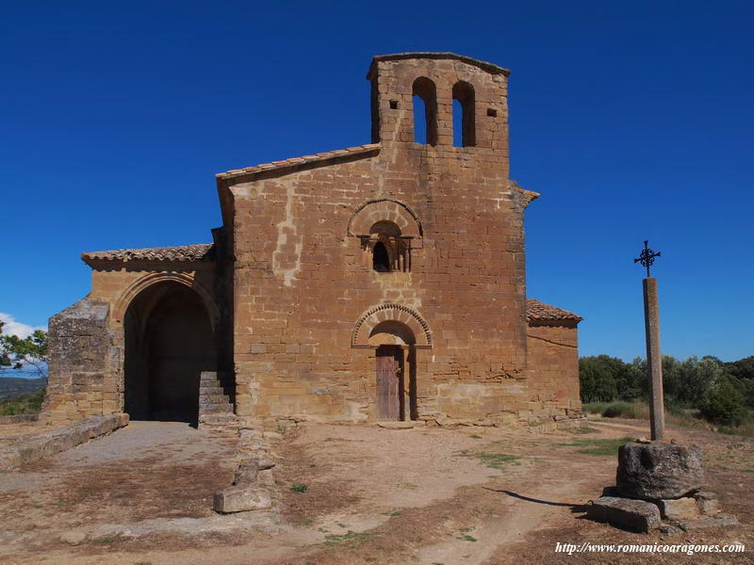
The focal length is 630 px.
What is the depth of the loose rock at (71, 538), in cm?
550.8
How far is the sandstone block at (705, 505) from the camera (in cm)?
643.8
